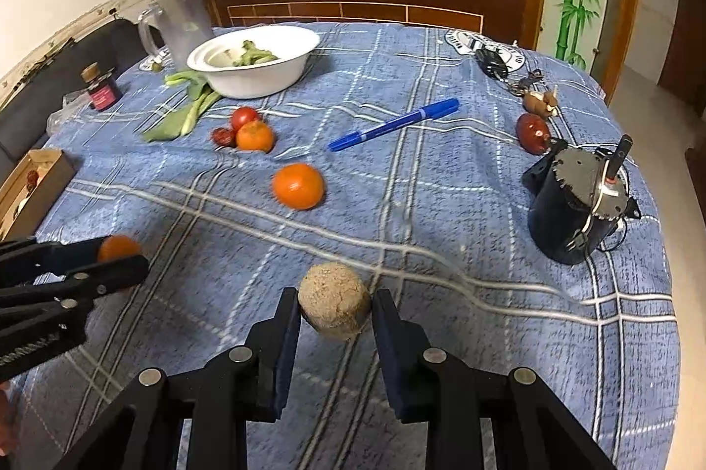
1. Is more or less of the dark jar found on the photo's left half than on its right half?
More.
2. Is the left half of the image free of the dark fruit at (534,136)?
Yes.
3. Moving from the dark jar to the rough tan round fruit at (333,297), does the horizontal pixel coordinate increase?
Yes.
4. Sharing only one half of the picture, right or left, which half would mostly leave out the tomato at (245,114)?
Right.
